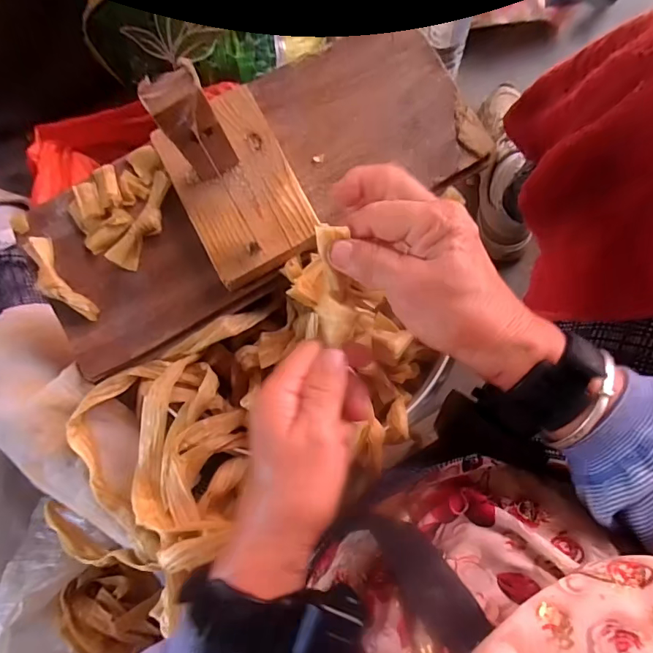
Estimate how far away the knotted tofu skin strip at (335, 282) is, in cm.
26.7
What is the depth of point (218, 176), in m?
0.270
